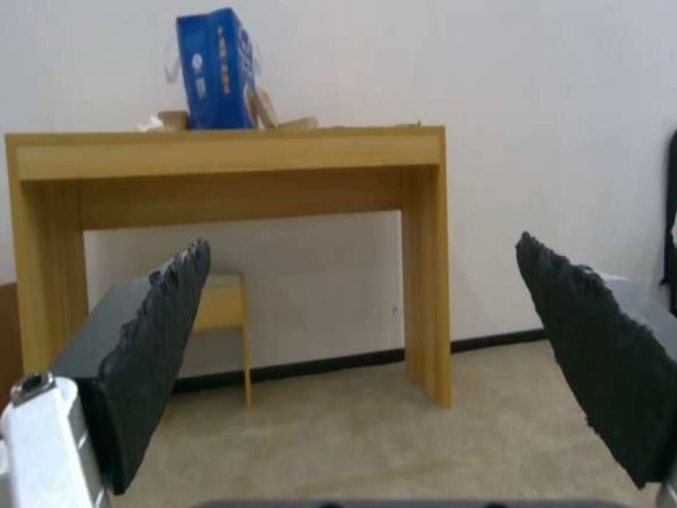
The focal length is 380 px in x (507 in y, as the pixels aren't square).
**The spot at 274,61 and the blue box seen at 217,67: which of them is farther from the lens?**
spot at 274,61

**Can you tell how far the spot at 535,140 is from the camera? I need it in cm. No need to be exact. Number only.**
188

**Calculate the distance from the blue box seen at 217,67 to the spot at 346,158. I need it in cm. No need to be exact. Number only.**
48

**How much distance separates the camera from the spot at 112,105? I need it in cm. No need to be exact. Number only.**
154

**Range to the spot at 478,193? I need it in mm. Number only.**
1832

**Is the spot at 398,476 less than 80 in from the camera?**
Yes.

